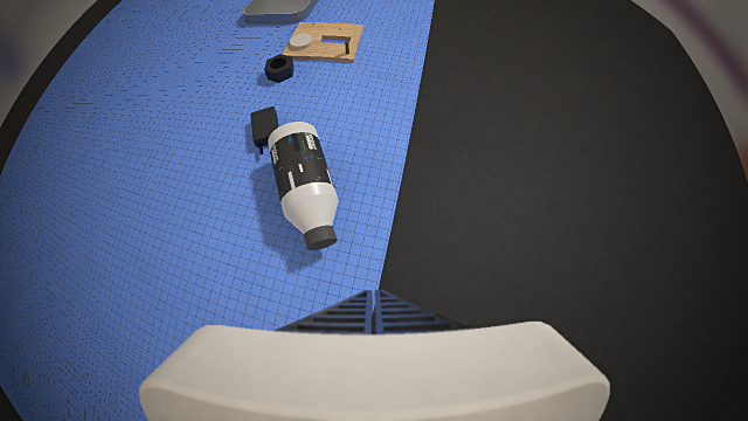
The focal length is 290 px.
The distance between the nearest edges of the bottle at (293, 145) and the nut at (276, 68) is 12.7 centimetres.
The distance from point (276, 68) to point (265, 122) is 11.9 centimetres.
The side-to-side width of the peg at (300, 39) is 3.6 centimetres.
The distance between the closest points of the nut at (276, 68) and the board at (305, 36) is 1.1 centimetres.
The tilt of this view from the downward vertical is 21 degrees.
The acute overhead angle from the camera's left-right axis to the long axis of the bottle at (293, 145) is 70 degrees.
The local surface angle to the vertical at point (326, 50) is 89 degrees.
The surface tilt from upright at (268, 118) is 88 degrees.
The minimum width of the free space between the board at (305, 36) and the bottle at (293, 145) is 15.5 centimetres.
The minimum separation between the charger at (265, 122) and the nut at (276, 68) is 5.9 centimetres.
